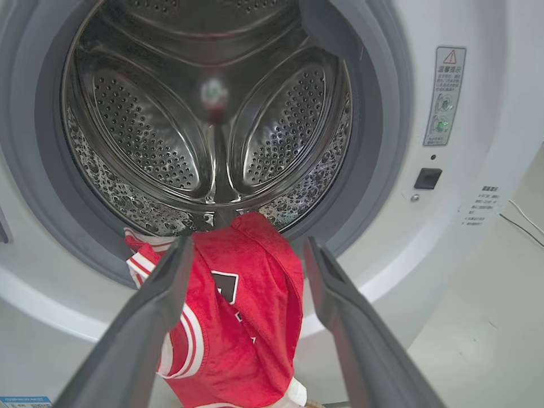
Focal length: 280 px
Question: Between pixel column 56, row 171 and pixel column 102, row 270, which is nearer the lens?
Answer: pixel column 56, row 171

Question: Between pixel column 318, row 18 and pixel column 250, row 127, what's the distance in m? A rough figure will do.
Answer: 0.35

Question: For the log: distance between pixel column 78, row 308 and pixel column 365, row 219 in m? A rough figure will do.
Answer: 0.32

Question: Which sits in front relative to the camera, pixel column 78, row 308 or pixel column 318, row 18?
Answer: pixel column 318, row 18

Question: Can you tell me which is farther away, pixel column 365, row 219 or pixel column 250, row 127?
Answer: pixel column 250, row 127

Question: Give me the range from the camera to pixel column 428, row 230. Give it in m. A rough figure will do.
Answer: 0.31

